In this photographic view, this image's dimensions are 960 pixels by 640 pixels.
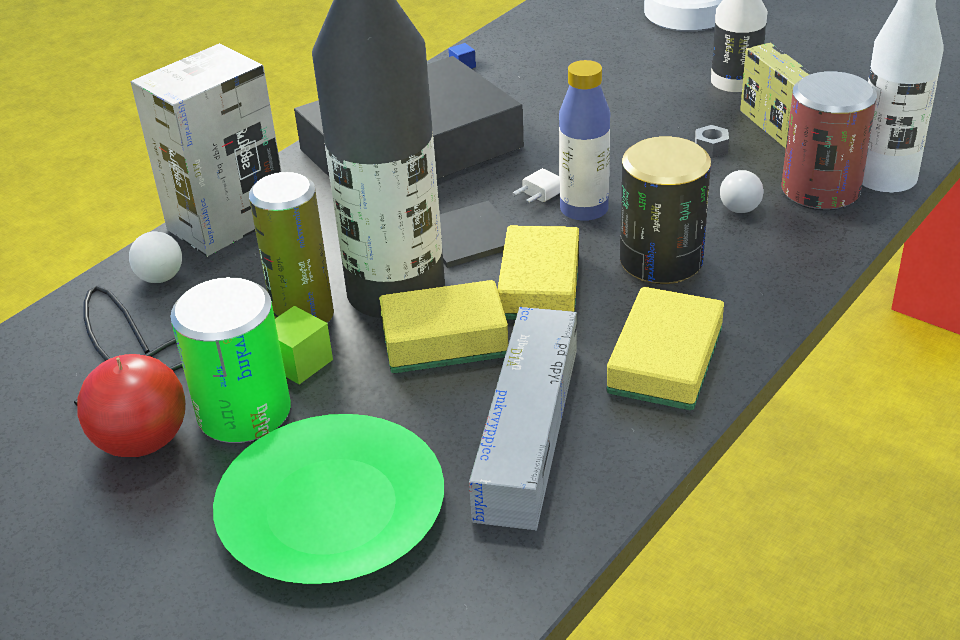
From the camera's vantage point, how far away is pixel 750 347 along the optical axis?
1.026 meters

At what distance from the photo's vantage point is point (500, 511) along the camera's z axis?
0.876 metres

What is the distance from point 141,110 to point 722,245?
536 mm

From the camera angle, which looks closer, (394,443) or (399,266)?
(394,443)

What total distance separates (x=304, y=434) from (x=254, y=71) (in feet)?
1.159

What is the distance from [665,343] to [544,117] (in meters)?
0.427

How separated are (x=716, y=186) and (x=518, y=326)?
0.327 metres

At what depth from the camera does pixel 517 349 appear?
97.2 cm

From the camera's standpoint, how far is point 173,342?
1062 millimetres

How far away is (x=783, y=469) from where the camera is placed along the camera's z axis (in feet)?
7.102

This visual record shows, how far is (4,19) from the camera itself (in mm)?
3777

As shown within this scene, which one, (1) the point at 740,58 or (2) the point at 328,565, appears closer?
(2) the point at 328,565

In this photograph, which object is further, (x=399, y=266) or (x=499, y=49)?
(x=499, y=49)

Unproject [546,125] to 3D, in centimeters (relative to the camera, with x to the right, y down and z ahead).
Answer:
(7.0, -20.6, 132.3)

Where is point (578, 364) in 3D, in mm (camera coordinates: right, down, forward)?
(80, 36, 1019)

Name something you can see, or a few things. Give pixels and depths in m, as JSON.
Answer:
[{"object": "box", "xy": [524, 420], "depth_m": 0.909}]

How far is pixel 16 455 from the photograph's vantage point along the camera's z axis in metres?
0.967

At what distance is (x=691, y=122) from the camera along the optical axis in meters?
1.314
